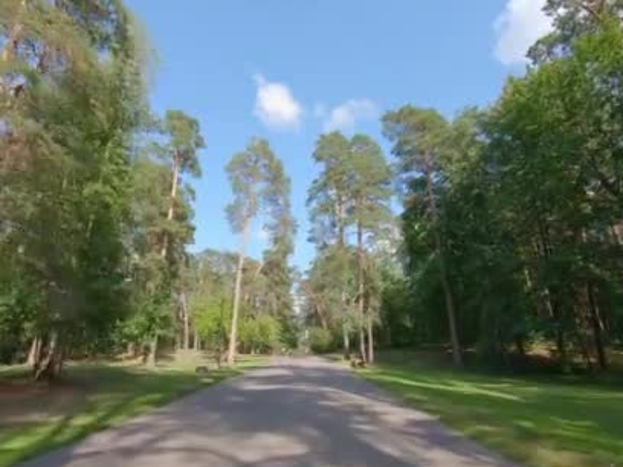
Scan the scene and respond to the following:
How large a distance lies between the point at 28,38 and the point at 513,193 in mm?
22386

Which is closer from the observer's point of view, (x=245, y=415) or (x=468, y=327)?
(x=245, y=415)

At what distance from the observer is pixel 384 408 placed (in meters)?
10.6

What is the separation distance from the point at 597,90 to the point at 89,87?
2035cm

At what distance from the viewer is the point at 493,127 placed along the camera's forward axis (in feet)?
93.3

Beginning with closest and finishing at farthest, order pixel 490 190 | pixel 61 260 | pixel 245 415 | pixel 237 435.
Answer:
pixel 237 435 < pixel 245 415 < pixel 61 260 < pixel 490 190

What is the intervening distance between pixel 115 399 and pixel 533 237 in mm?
26778

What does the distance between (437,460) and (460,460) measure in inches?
10.8

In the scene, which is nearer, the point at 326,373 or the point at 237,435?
the point at 237,435

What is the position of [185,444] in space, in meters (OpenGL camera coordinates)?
(-1.68, -2.82, -6.75)

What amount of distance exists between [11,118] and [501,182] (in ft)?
78.7

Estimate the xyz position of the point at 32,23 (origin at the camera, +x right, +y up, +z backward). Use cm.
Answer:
(-567, 427, -1023)

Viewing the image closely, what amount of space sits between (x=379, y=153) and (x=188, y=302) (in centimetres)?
3871

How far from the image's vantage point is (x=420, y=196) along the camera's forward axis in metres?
36.5

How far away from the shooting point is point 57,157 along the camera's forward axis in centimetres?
1054

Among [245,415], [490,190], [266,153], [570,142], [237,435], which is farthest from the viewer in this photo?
[266,153]

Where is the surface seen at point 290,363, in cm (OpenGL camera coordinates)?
(-139, -868, -3395)

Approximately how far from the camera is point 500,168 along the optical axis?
28.7m

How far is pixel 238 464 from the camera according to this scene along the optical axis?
18.7 ft

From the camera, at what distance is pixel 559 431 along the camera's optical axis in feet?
27.0

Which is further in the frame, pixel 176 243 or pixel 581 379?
pixel 176 243

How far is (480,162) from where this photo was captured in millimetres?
30675

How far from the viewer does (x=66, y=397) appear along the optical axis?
12695 mm
